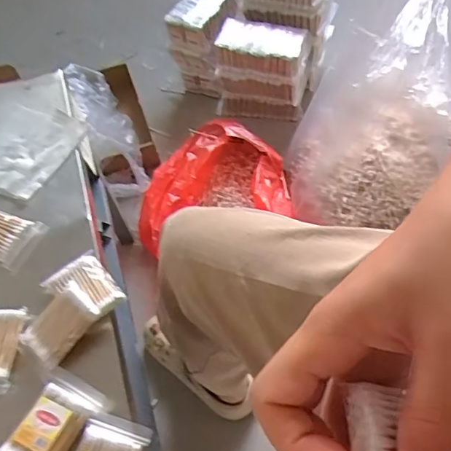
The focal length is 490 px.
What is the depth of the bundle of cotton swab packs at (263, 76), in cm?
125.5
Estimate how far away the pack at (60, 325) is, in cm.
51.8
